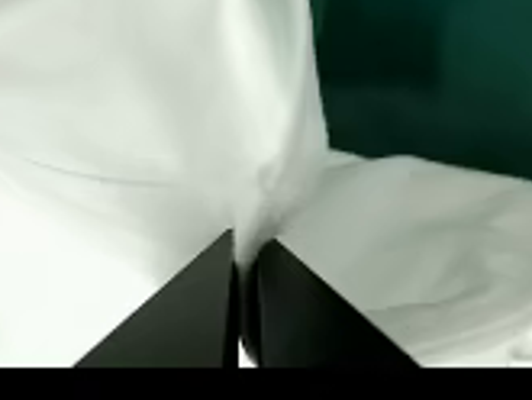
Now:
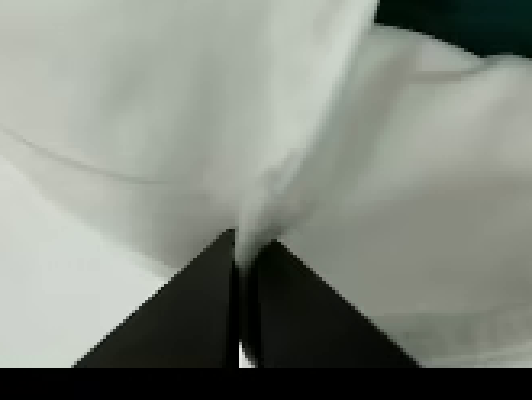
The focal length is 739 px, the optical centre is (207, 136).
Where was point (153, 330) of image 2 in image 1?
on the gripper
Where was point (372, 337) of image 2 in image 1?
on the gripper
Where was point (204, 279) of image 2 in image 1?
on the gripper
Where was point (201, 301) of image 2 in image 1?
on the gripper
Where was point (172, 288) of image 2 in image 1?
on the gripper
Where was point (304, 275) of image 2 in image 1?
on the gripper
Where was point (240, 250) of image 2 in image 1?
on the gripper
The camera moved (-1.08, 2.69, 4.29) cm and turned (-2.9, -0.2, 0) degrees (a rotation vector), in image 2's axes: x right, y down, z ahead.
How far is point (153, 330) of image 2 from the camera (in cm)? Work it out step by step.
Same point in image 1: it moves with the camera, so can't triangulate
Estimated depth: about 11.6 cm
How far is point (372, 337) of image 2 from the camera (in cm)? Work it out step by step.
Same point in image 1: it moves with the camera, so can't triangulate
Estimated depth: about 11.2 cm
